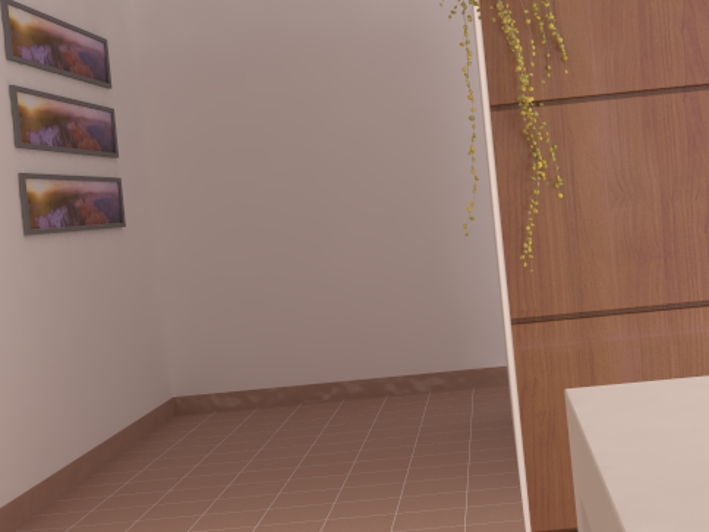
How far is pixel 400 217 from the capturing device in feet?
23.4

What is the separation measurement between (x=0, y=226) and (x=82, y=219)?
3.22ft

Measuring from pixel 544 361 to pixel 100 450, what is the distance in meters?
3.88

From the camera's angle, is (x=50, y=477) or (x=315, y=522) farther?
(x=50, y=477)

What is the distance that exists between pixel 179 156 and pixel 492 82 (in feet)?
16.5

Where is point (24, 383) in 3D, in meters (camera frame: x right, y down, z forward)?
(-1.26, 0.45, 5.11)

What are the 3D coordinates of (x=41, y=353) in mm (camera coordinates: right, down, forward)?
(-1251, 350, 5332)

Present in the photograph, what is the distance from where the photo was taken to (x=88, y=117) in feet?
20.4

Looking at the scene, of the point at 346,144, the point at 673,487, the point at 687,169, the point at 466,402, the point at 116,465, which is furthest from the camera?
the point at 346,144

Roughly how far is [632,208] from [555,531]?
0.62m

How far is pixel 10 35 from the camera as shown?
5.25 metres

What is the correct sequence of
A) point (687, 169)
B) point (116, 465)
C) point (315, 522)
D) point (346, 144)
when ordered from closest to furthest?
point (687, 169)
point (315, 522)
point (116, 465)
point (346, 144)

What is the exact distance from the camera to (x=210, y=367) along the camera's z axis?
23.9 feet

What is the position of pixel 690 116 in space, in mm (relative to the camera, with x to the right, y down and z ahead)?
(622, -276, 2361)

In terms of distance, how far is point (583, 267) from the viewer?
240 centimetres

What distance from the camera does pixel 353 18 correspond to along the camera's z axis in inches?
280

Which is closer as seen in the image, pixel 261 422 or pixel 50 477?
pixel 50 477

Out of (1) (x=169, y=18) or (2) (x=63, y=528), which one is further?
(1) (x=169, y=18)

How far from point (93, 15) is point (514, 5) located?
14.5ft

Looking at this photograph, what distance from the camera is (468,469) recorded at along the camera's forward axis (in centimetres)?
501

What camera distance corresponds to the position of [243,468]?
5.54 metres

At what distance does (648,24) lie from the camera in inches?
92.9

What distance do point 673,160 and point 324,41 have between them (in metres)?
4.94
